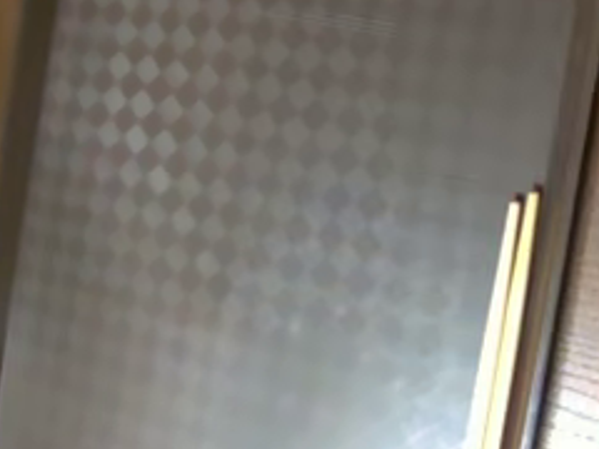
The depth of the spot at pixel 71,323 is 44.5 cm.
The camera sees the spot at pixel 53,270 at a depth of 44.9 cm.
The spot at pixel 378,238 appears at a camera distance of 36.1 cm.
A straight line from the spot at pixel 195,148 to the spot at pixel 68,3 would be 11.3 cm long.
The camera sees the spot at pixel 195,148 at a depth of 40.4 cm.
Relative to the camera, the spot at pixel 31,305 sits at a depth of 45.7 cm.
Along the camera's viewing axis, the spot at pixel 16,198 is 45.7 cm out.
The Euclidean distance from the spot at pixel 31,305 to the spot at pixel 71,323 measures 2.8 cm.
